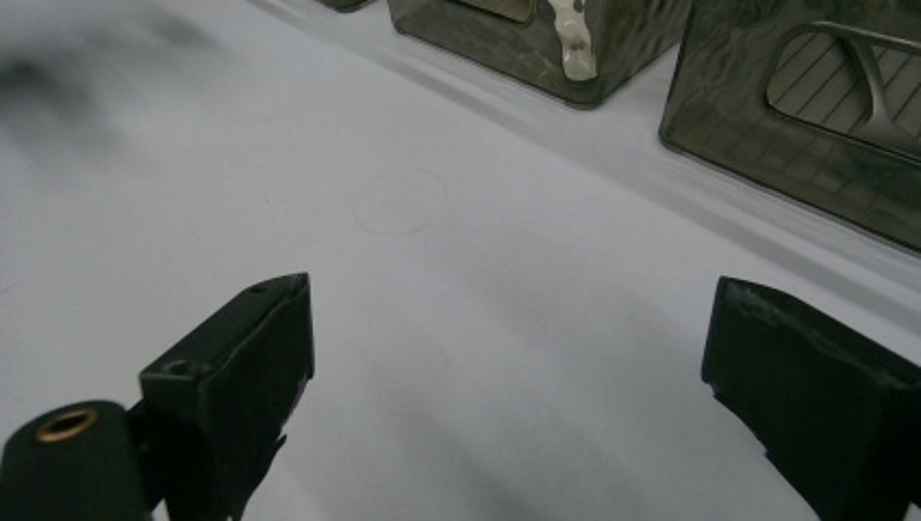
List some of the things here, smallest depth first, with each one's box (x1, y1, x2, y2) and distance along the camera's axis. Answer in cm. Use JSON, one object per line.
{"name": "translucent gray plastic bin", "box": [389, 0, 691, 109], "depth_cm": 20.5}
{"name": "translucent gray plastic bin", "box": [660, 0, 921, 252], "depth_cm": 20.9}

